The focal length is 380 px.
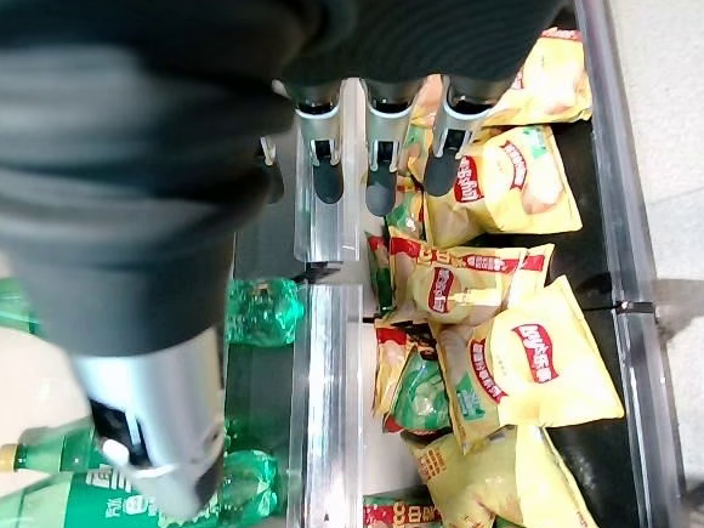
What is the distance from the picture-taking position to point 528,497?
39.8 cm

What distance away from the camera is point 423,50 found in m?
0.081

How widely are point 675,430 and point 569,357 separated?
0.392 ft

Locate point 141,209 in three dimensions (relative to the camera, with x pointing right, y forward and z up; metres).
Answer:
(-0.027, 0.048, 0.007)

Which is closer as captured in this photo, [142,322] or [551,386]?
[142,322]

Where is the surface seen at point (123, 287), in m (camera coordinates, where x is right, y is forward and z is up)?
(-0.032, 0.051, -0.003)

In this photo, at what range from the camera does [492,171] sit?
0.501 m

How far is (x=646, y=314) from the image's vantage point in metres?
0.420

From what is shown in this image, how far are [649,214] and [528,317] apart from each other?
23.2 centimetres

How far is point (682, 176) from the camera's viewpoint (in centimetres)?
50.1

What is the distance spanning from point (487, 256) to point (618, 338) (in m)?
0.158

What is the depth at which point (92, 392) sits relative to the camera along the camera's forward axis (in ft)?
0.198

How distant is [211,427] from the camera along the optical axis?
0.072 meters

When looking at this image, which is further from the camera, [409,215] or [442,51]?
[409,215]

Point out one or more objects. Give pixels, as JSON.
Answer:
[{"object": "yellow snack bags", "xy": [522, 356]}]

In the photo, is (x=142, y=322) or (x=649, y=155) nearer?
(x=142, y=322)

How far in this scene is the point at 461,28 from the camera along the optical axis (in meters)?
0.077

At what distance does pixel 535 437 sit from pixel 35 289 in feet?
1.557
